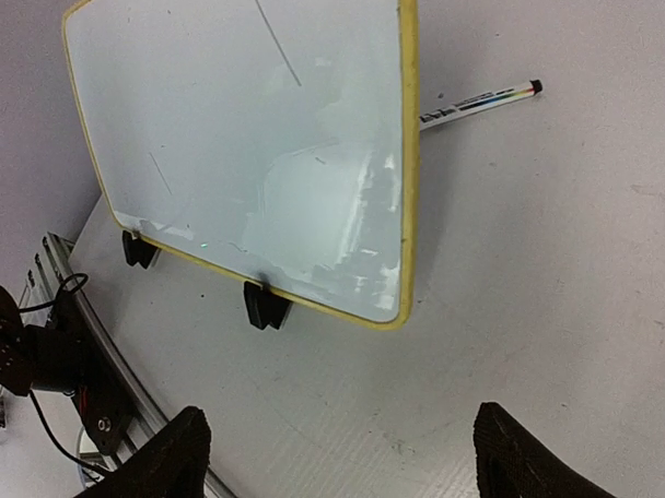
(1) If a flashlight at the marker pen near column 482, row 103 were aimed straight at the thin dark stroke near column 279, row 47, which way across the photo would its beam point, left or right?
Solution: left
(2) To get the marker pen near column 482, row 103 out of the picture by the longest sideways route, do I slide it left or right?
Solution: left
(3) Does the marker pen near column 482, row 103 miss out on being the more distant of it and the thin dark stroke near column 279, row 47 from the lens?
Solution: no
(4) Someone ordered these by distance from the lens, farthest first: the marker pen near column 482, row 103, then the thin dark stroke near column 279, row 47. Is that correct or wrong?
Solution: correct
